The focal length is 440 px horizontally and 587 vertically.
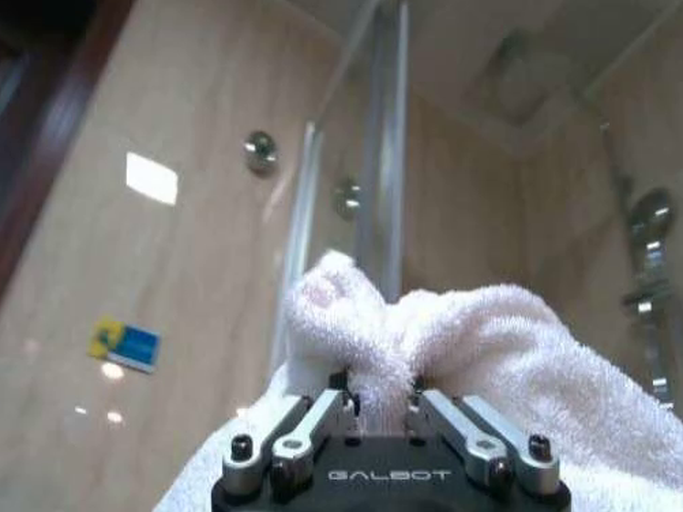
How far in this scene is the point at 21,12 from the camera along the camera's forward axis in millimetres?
1210

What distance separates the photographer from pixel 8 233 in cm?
95.7

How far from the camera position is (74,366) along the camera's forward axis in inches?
36.81

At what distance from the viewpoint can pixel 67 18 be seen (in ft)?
4.06

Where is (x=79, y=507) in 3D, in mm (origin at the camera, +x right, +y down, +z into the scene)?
(-498, 359, 857)

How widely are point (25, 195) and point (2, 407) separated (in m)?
0.35

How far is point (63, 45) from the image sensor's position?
1222 mm

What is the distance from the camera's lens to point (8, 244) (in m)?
0.95

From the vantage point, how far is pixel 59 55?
47.79 inches

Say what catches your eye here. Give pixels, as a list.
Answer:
- towel (457, 358)

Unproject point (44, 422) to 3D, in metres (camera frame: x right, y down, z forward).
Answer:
(-0.584, 0.246, 0.882)

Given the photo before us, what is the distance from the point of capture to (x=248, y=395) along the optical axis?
1.06 meters
